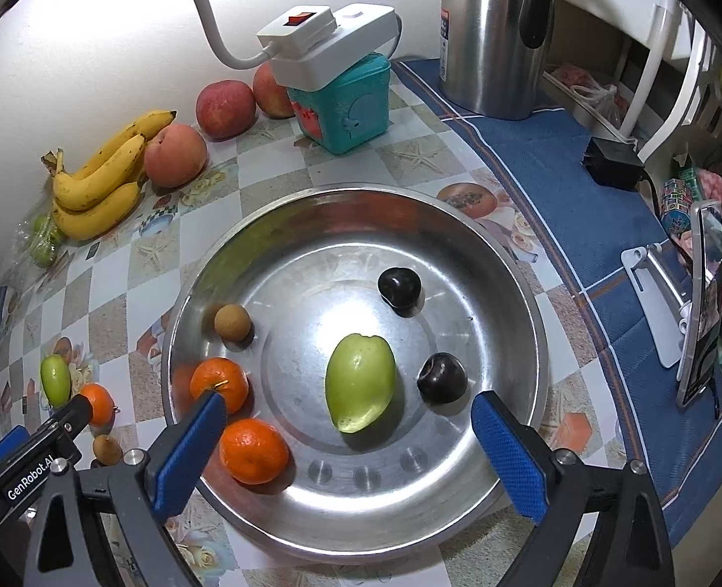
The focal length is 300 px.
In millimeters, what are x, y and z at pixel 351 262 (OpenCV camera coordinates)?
(-6, -22, 214)

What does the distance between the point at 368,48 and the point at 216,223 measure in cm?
20.0

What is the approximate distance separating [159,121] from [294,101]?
7.03 inches

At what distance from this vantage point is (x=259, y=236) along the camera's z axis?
0.673 ft

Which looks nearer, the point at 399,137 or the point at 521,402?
the point at 521,402

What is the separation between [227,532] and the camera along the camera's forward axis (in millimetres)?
142

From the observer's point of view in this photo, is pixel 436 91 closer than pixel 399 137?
No

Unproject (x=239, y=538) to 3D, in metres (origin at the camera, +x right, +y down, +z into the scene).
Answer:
(-0.079, 0.163, 0.140)

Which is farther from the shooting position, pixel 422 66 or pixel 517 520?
pixel 422 66

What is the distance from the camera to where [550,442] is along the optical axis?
0.493ft

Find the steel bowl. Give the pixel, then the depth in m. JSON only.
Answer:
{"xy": [511, 284], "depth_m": 0.167}

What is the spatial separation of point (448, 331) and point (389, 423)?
0.226ft

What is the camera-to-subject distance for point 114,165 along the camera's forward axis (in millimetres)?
230

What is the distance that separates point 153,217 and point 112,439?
0.740 feet

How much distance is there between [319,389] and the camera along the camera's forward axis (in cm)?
18.2

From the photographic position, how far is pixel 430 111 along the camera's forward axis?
289 millimetres

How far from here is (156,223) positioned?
25.6 cm

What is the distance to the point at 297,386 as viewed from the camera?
0.601ft
